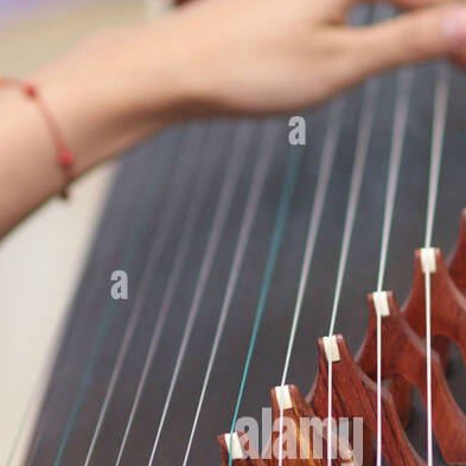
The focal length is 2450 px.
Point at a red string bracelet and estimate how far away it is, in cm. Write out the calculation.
Position in the image: (49, 122)
Opposite edges: (19, 80), (69, 196)
Span in the image = sqrt((69 - 19)^2 + (196 - 80)^2) = 126 px
Actual span: about 5.5 cm
Depth = focal length * actual span / span in the image = 2450 * 5.5 / 126 = 106.9 cm
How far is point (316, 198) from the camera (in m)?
1.096
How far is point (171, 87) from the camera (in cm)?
107.3
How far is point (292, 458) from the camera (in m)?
0.883
